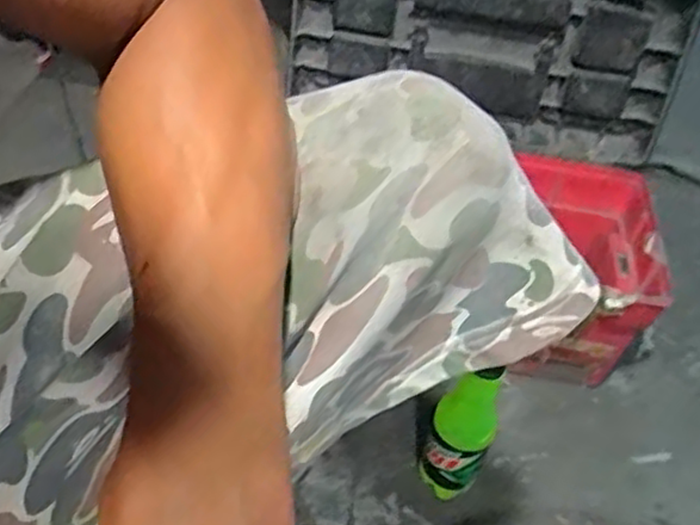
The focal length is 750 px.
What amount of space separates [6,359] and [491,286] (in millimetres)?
221

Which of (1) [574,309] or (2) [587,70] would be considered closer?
(1) [574,309]

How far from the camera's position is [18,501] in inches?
11.15

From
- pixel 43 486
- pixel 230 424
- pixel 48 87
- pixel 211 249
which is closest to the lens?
pixel 230 424

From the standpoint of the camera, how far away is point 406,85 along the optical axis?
0.341 meters

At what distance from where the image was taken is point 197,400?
0.230 m

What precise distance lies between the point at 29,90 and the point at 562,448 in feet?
3.149

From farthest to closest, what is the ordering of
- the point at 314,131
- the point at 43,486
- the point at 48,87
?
the point at 48,87, the point at 314,131, the point at 43,486

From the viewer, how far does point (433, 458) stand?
2.341 ft

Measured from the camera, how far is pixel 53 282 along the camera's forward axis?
0.330 metres

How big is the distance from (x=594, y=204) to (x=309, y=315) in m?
0.636

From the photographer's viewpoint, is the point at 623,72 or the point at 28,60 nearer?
the point at 623,72

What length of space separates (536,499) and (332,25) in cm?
55.9

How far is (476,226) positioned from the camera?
332 millimetres

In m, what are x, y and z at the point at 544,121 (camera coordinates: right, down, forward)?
(0.229, -0.167, 0.883)

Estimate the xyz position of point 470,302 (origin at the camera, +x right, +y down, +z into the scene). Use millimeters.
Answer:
(59, 19, 369)

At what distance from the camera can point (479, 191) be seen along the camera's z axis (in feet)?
1.045

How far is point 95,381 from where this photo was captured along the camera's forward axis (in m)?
0.300

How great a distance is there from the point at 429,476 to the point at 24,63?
3.090 feet

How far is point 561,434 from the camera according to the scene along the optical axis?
810 mm

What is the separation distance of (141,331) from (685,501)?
688 millimetres

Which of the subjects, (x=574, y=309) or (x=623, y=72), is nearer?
(x=574, y=309)

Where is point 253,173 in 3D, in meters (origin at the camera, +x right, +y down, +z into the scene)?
(-0.037, -0.034, 0.283)
